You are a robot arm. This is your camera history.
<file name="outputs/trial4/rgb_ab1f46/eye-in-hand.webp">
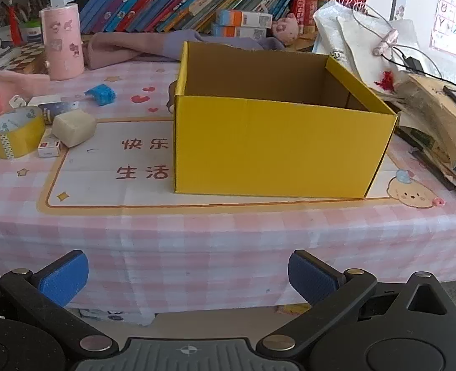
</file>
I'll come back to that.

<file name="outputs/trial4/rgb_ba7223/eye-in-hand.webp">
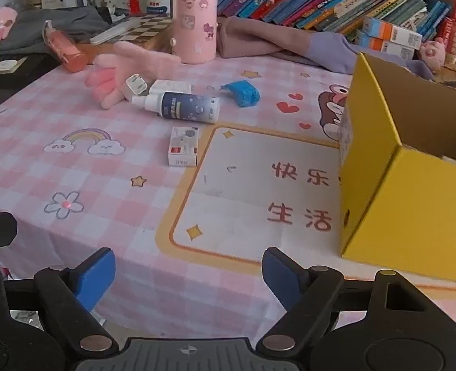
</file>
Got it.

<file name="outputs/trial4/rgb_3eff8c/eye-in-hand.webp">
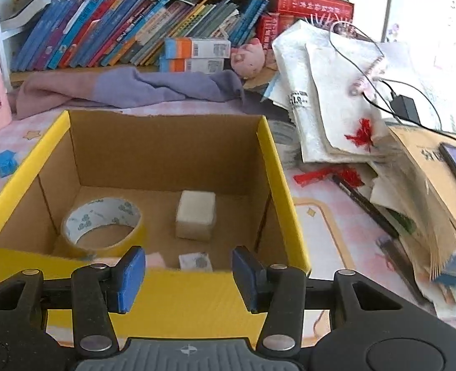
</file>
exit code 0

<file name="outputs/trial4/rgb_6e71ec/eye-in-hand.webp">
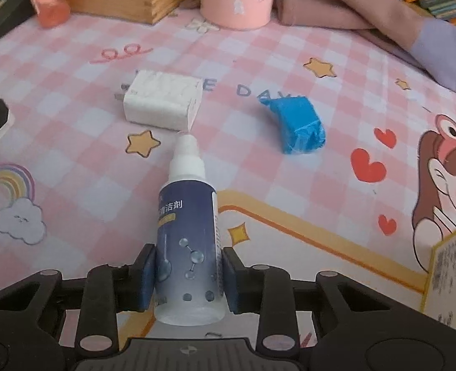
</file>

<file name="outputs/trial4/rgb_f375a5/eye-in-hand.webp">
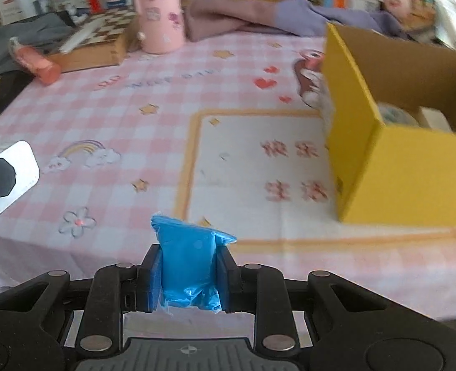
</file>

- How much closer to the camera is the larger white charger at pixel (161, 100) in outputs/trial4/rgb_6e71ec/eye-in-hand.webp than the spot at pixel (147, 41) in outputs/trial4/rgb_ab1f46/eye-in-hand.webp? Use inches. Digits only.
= 17.4
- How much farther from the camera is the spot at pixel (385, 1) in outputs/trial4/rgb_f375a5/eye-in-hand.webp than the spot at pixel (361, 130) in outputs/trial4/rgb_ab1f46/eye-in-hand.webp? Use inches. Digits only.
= 10.9
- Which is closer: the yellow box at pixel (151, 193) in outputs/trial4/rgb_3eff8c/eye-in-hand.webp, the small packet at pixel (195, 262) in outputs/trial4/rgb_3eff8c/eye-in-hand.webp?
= small packet
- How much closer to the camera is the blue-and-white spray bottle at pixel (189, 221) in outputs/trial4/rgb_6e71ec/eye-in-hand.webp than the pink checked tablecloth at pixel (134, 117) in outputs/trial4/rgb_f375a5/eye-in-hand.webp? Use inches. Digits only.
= 10.5
